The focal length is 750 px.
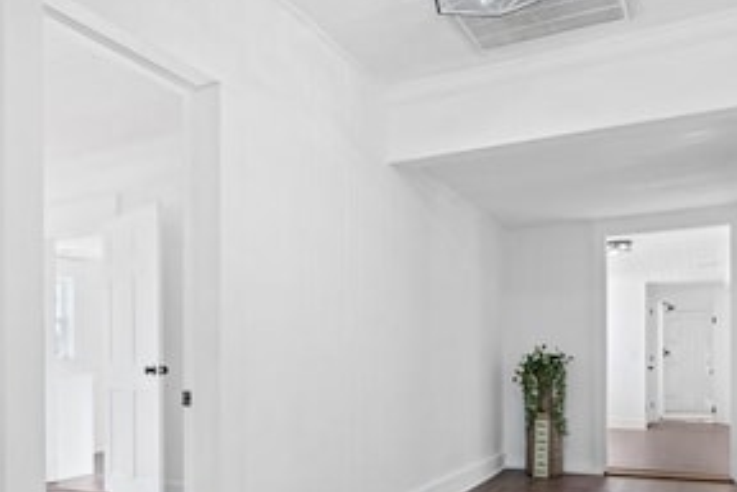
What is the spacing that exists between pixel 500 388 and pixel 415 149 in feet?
10.6

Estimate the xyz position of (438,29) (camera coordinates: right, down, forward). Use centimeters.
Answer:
(31, -104, 402)

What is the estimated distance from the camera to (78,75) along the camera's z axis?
170 inches

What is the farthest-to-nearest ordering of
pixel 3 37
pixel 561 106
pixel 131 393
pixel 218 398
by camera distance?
pixel 131 393 > pixel 561 106 > pixel 218 398 > pixel 3 37

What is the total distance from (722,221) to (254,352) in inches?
198

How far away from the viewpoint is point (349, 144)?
4.21m

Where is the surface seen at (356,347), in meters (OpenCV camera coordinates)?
(-0.08, 0.57, 4.11)

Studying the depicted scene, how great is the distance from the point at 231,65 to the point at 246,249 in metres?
0.76

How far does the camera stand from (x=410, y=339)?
4.92 meters

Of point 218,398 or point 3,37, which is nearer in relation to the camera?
point 3,37

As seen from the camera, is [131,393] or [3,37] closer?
[3,37]

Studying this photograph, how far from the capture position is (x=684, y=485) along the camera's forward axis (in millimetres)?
6182

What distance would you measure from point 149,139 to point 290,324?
108 inches

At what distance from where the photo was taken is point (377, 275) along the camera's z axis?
444 cm

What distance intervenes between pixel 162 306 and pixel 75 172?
1.70m

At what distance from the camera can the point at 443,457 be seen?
5.41 m

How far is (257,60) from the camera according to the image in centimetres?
339

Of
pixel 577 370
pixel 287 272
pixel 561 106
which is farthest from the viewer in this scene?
pixel 577 370

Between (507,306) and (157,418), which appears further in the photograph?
(507,306)

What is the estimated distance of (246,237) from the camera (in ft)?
10.4

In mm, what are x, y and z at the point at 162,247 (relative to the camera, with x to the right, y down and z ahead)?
(-1505, 17, 5301)

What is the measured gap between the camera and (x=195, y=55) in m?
2.95

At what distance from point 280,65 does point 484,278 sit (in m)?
3.63
